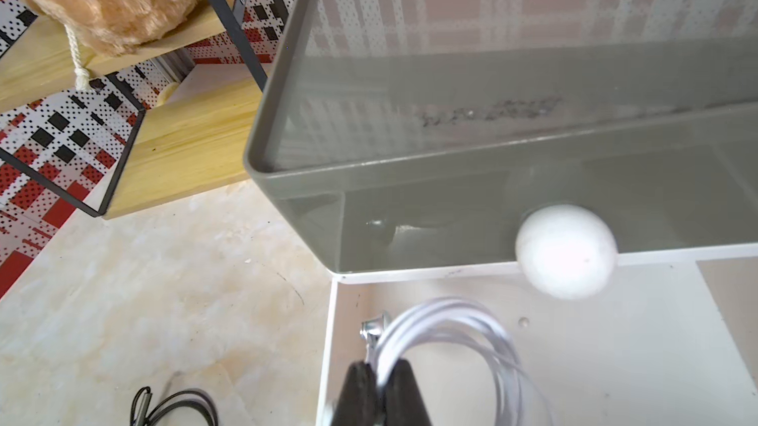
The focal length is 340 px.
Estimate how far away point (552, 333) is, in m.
0.186
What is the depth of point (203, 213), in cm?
41.9
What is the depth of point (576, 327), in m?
0.185
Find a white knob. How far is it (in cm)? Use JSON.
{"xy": [565, 247], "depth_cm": 10.4}
